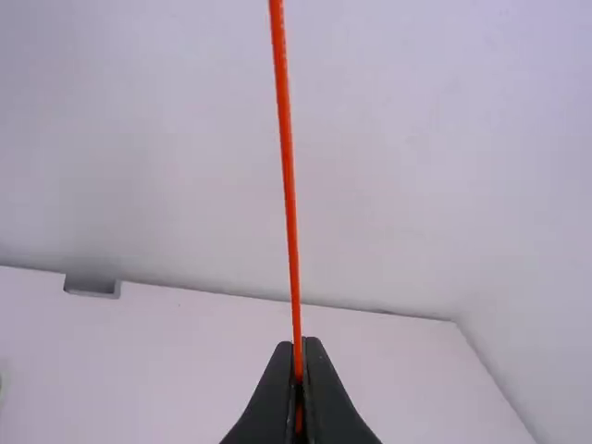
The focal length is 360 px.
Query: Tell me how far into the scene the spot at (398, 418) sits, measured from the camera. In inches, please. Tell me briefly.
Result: Looking through the camera, the spot at (398, 418) is about 22.3 inches away.
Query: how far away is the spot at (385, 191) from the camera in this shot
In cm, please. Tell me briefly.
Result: Looking through the camera, the spot at (385, 191) is about 56.1 centimeters away.
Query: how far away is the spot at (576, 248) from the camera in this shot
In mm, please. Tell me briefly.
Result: The spot at (576, 248) is at a depth of 719 millimeters.
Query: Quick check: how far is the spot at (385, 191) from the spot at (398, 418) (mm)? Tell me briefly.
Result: The spot at (385, 191) and the spot at (398, 418) sit about 357 millimeters from each other.
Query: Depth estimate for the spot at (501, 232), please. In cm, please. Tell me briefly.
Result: Along the camera's viewing axis, the spot at (501, 232) is 72.8 centimeters out.
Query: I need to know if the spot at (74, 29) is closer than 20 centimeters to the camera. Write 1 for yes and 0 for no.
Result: 0
